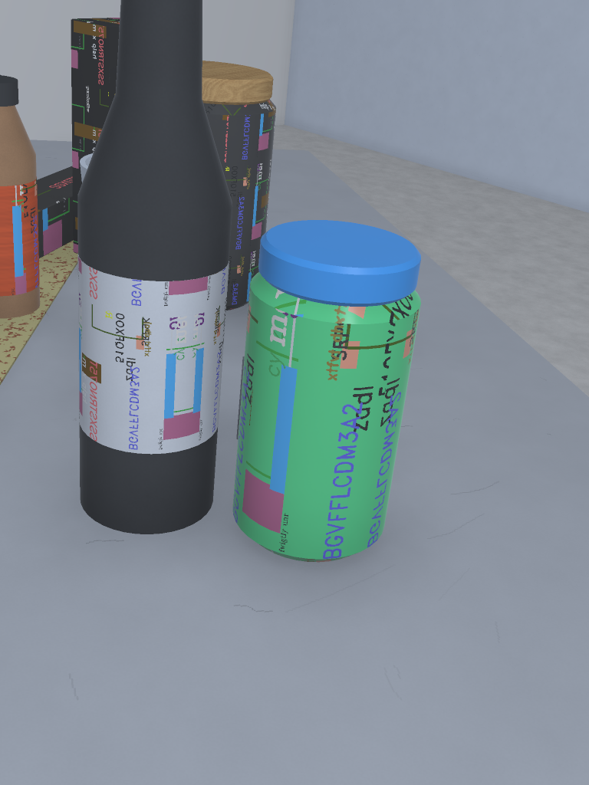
Now find how far the jar located at [324, 386] is from point [460, 642]. Roughly 0.111 meters in a straight line.
Let me know the depth of the jar located at [324, 386]. It's 0.355 meters away.
distance from camera to point [412, 252]? 0.361 meters from the camera.
